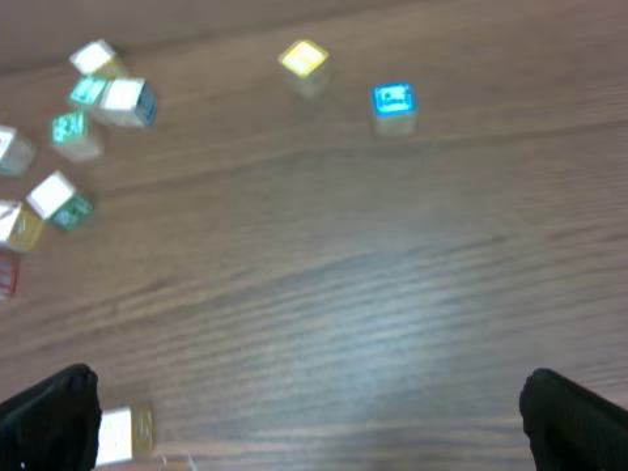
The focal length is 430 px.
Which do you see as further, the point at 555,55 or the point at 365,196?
the point at 555,55

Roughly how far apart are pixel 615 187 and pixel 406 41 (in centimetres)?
22.1

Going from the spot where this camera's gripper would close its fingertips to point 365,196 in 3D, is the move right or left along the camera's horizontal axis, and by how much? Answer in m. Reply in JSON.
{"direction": "right", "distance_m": 0.041}

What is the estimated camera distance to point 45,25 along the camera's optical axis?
0.409m

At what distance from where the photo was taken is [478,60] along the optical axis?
1.243ft

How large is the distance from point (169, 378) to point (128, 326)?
0.180ft

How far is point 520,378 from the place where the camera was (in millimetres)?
281

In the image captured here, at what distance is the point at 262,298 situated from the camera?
12.86 inches

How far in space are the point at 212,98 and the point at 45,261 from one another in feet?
0.679

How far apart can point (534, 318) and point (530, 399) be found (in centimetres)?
22.9

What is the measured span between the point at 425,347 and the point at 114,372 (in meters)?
0.232

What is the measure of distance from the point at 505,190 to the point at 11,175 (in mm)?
444

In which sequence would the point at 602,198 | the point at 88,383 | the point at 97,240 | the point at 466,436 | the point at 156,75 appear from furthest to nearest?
1. the point at 156,75
2. the point at 97,240
3. the point at 602,198
4. the point at 466,436
5. the point at 88,383

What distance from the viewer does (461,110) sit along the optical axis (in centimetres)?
36.3

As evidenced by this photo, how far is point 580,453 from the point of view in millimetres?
76

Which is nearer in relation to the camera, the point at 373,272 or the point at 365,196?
the point at 373,272

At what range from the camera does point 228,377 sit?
309mm

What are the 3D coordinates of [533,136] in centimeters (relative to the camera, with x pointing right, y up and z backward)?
(18.1, 8.1, -34.4)

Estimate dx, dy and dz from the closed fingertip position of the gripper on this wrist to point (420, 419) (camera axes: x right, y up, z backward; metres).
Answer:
(0.070, -0.088, -0.186)

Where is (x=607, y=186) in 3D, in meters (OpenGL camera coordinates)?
(0.226, 0.038, -0.320)

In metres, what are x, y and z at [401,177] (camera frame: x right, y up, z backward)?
(0.072, 0.048, -0.348)

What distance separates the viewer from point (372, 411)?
287 mm

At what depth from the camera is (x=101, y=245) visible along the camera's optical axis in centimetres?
36.4

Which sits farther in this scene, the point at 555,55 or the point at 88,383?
the point at 555,55

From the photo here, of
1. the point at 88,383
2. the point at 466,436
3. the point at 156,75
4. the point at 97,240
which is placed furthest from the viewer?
the point at 156,75

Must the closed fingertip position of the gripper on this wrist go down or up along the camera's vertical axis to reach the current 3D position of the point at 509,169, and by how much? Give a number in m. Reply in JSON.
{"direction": "up", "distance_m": 0.087}

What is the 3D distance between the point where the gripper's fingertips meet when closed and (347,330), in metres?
0.218
